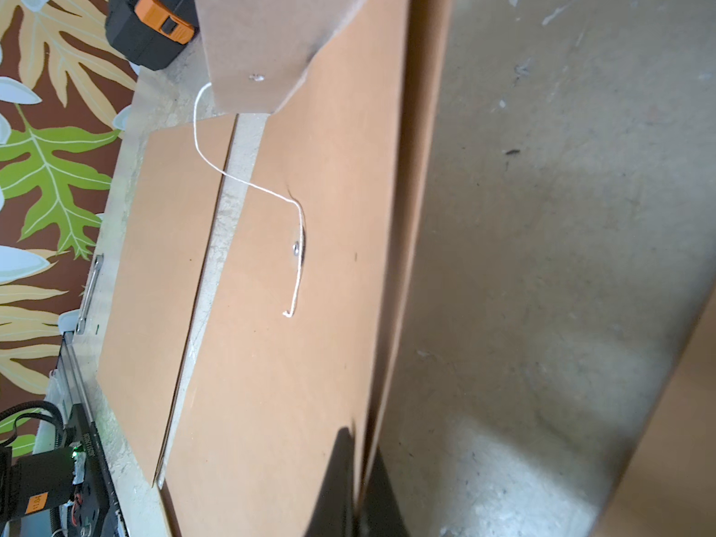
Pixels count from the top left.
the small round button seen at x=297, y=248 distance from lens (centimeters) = 20.3
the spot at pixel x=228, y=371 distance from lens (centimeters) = 24.1
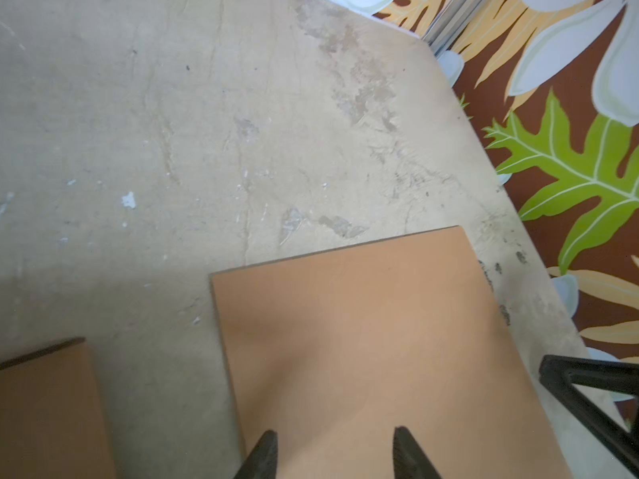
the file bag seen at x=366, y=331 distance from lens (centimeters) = 17.2
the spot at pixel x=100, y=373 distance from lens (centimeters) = 11.5
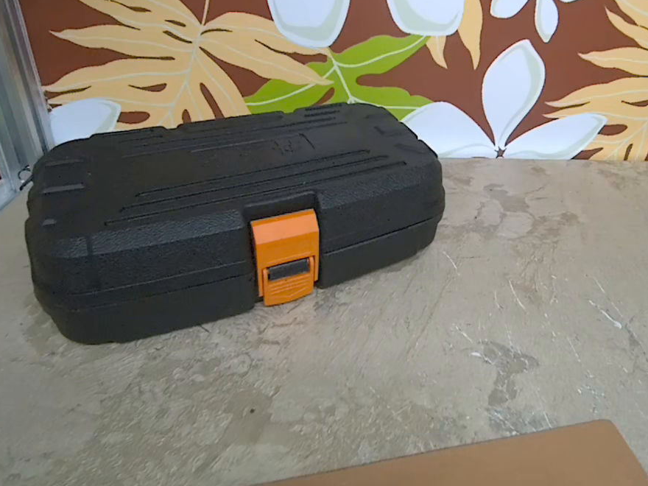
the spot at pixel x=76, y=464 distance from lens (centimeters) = 24.6
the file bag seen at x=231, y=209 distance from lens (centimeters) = 28.0
